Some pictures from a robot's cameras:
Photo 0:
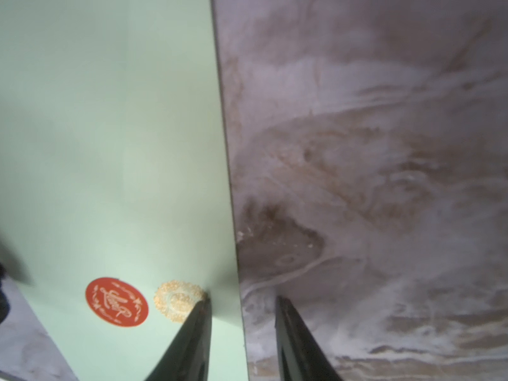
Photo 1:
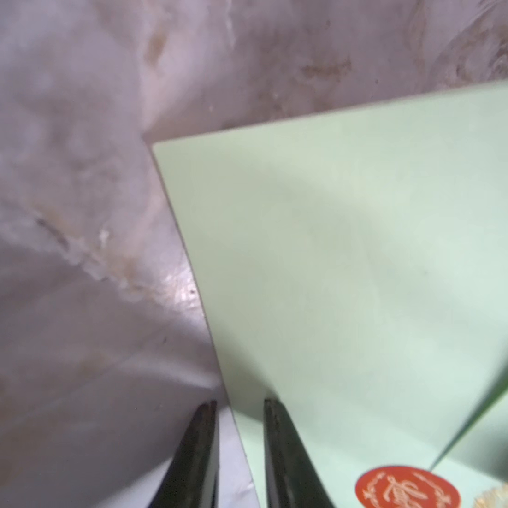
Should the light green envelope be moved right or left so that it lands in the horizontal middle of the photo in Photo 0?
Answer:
Right
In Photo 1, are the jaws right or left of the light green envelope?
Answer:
Left
